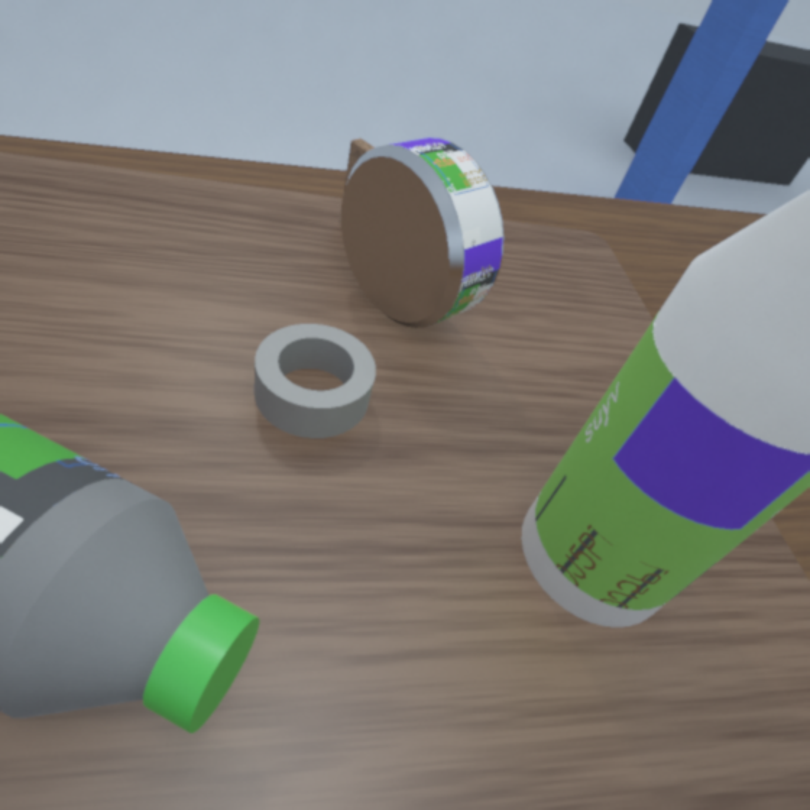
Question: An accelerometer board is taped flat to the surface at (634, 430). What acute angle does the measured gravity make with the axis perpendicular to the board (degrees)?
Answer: 90°.

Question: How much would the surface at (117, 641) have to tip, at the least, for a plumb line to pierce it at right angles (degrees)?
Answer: 45°.

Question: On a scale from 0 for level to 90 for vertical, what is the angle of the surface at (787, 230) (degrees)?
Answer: 64°.

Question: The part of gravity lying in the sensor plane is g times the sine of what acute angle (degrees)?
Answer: 44°.

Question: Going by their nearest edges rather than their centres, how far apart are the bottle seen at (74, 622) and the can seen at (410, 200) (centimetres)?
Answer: 15 centimetres.

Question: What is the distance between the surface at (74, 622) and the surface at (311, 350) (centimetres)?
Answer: 16 centimetres.

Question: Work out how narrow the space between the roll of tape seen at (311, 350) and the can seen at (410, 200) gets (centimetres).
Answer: 4 centimetres.

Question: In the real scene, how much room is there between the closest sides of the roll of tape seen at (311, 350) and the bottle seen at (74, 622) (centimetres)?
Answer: 7 centimetres.

